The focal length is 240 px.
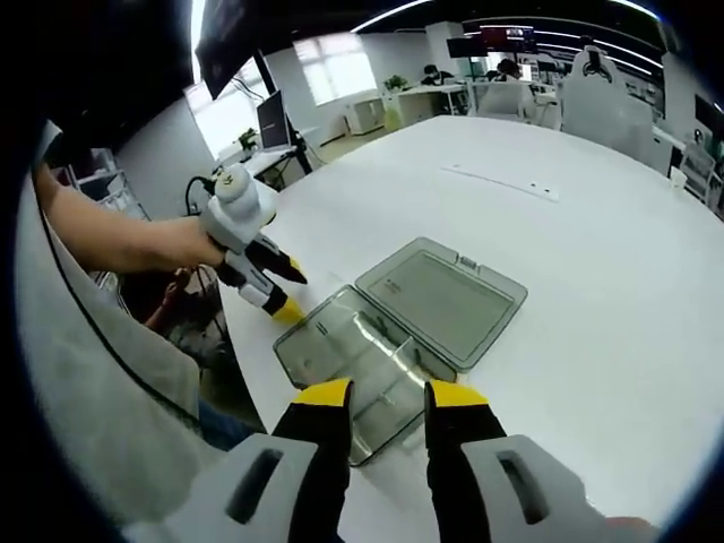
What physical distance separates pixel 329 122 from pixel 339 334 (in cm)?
475.0

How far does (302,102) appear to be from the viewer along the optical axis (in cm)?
333.9

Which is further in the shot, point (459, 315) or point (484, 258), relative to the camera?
point (484, 258)

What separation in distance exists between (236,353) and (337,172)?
1.973 ft

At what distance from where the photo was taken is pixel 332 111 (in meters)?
3.720

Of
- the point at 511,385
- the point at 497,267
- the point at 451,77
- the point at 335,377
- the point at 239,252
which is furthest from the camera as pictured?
the point at 451,77

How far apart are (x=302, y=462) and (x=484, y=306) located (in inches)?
9.24

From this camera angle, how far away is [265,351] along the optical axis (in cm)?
29.4

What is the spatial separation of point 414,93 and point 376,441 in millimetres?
3951

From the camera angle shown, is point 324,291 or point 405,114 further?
point 405,114

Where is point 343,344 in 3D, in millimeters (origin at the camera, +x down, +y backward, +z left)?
(82, -273, 45)

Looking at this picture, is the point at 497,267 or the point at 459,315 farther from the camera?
the point at 497,267

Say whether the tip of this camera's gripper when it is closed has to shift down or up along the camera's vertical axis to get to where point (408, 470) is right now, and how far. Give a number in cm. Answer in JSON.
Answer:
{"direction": "down", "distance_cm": 11.8}

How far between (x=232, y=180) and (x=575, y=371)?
0.381 metres

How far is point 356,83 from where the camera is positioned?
11.757 feet

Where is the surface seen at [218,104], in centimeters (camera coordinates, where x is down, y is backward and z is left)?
(-280.2, -244.8, 266.0)

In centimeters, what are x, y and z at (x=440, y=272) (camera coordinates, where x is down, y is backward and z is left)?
(-0.4, -29.0, -7.4)

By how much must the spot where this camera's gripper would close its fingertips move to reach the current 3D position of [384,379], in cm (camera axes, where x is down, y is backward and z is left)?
(5.2, -10.3, 0.8)

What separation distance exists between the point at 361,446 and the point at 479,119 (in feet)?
3.919

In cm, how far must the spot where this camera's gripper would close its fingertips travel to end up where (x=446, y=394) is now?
4.1

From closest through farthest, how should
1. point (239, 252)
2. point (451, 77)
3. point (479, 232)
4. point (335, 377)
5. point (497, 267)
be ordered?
point (239, 252) → point (335, 377) → point (497, 267) → point (479, 232) → point (451, 77)

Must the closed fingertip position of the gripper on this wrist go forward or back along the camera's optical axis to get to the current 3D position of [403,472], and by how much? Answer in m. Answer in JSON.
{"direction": "forward", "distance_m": 0.032}

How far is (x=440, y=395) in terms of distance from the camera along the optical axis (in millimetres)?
90

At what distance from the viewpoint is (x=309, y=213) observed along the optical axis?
541mm

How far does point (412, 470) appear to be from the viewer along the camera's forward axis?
0.522 ft

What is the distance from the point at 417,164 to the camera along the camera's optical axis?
22.93 inches

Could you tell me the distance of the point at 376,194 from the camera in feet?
1.688
